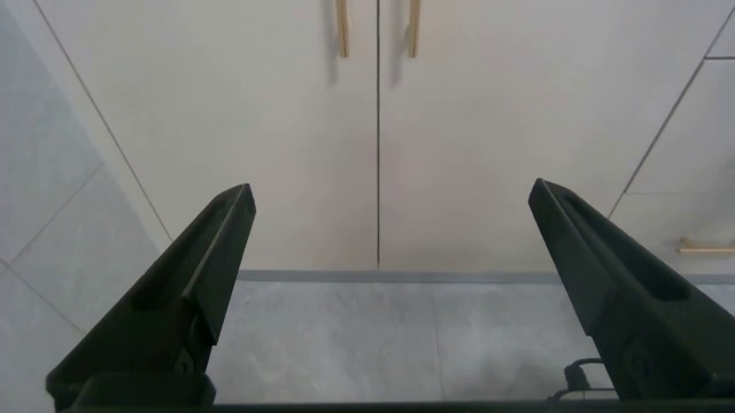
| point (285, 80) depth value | 483 mm |
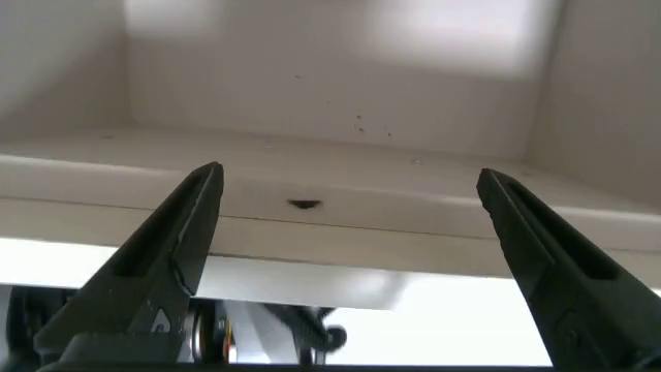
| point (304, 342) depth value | 487 mm |
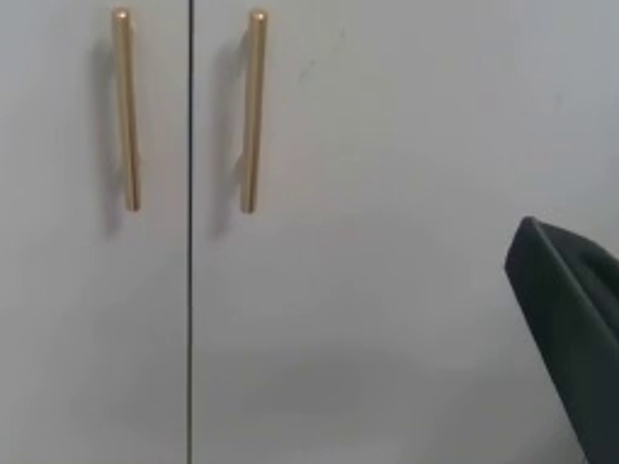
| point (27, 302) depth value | 620 mm |
